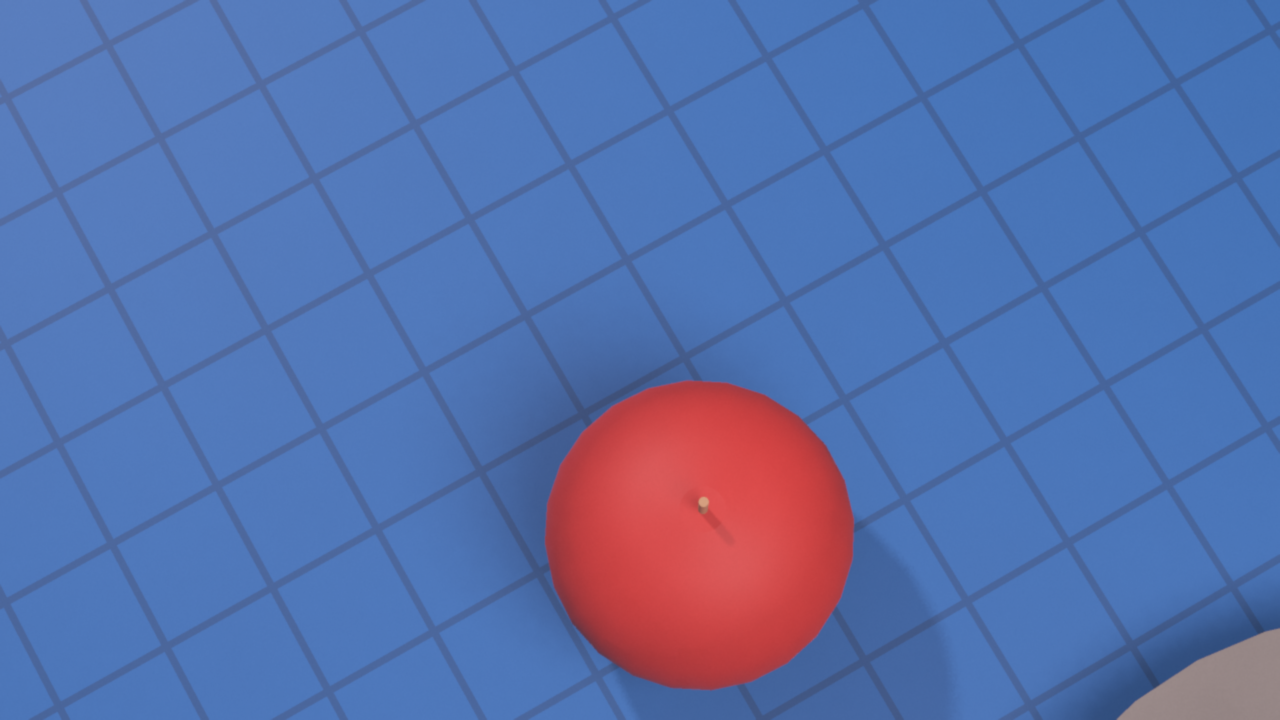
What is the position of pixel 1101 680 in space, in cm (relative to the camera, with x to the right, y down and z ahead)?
(12.8, 8.9, 69.6)

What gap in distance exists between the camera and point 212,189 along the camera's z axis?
729 millimetres

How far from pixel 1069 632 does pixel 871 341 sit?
99 mm

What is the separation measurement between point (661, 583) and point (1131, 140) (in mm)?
210

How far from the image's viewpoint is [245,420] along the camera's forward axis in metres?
0.71

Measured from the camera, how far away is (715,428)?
640mm

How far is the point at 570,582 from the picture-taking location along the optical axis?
25.47 inches

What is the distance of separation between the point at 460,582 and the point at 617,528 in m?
0.08

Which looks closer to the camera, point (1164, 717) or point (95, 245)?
point (1164, 717)

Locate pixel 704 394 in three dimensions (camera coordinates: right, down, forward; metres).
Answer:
(0.017, 0.009, 0.651)

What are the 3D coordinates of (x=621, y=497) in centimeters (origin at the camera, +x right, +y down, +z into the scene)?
(-0.5, 3.5, 63.5)

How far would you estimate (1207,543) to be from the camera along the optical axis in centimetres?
70.5

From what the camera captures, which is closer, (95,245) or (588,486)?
(588,486)

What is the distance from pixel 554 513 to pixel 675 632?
0.153 ft

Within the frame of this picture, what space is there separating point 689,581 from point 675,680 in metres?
0.04

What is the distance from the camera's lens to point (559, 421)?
713mm

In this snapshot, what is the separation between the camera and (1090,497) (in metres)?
0.71

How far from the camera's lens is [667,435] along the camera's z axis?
0.64 metres

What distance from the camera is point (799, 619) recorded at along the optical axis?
64.2 cm

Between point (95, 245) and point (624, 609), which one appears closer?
point (624, 609)
